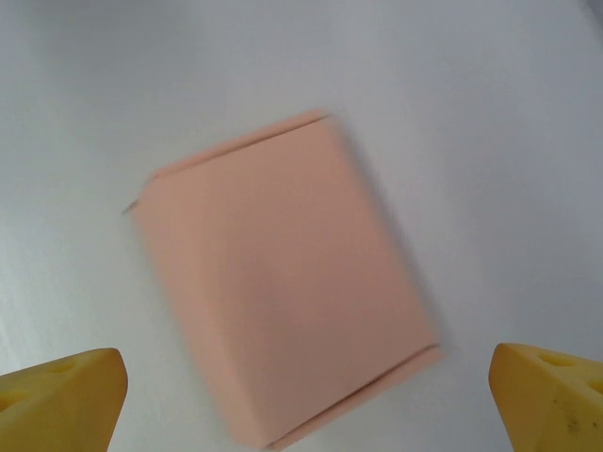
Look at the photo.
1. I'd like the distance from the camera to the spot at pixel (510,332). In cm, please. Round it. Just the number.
25
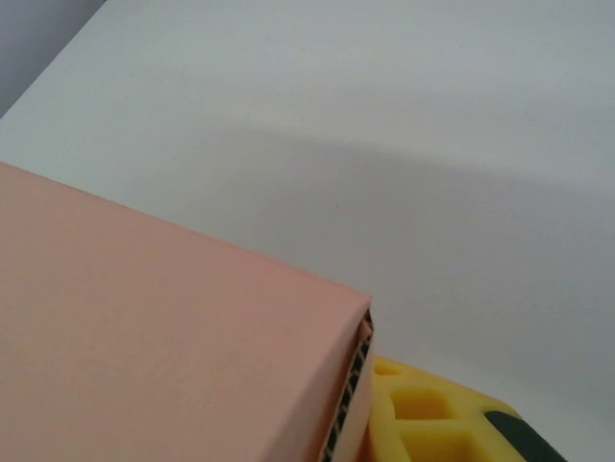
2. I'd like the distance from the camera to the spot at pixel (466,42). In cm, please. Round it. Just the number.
34
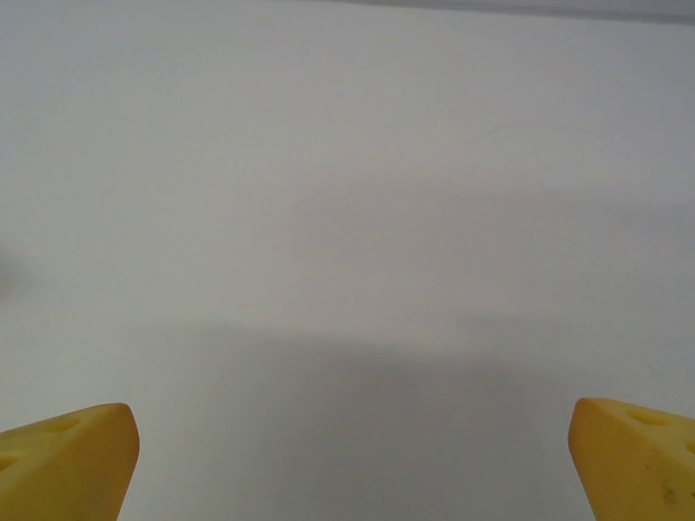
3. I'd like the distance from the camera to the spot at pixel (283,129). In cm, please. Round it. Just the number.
26
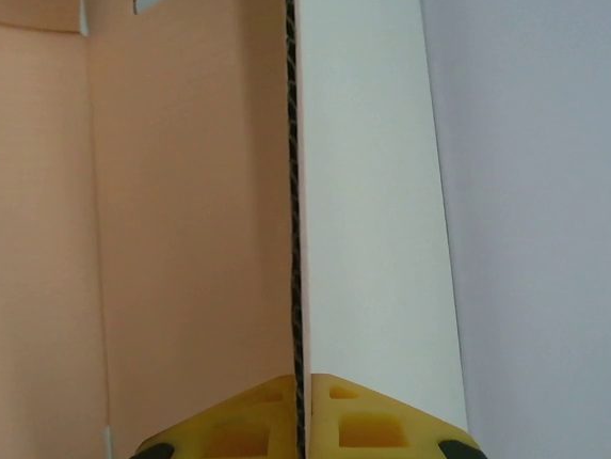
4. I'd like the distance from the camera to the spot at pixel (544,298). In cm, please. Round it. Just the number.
42
